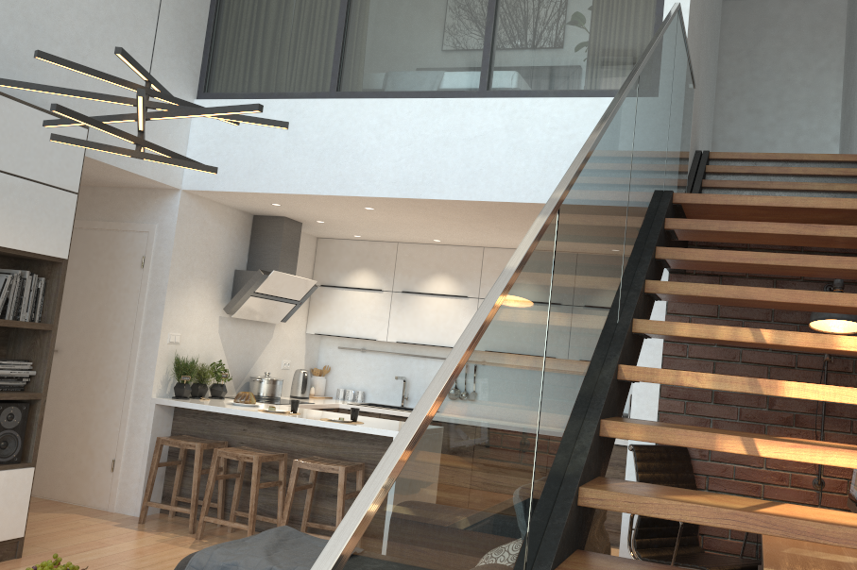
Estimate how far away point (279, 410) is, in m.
5.980
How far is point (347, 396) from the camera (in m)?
8.107
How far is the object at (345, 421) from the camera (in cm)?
578.2
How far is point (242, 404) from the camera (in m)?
6.268
